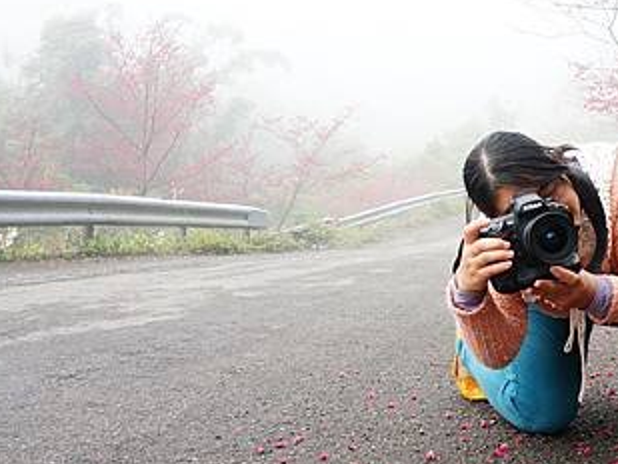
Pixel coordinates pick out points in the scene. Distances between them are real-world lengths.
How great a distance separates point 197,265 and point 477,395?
4.91 meters

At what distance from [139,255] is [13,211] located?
1.41m

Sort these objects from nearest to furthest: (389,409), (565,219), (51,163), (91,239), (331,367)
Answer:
1. (565,219)
2. (389,409)
3. (331,367)
4. (91,239)
5. (51,163)

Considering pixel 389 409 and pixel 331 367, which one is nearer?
pixel 389 409

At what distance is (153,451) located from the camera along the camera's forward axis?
2.07 meters

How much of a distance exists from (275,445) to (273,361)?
1.00 metres

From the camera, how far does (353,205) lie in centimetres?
2156

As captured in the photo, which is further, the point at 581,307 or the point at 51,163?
the point at 51,163

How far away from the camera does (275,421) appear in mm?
2297

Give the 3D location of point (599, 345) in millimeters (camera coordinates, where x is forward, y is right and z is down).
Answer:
(3125, 1372, 540)

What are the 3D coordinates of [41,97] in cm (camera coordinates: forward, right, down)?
(1920, -697, -362)

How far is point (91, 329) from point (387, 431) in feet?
6.77

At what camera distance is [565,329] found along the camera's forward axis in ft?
6.31

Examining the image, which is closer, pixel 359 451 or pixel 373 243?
pixel 359 451

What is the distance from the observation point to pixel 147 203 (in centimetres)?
809

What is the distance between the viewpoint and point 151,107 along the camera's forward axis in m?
14.5

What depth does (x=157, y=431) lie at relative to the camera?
2235mm

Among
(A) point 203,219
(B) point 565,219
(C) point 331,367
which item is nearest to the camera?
(B) point 565,219

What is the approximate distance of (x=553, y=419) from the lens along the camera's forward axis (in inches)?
77.0

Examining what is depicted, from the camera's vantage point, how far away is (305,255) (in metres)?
8.82

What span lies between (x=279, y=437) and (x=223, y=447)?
17cm

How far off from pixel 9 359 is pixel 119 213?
15.7ft

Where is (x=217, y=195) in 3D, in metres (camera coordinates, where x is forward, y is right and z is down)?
(16.95, -2.14, -0.92)
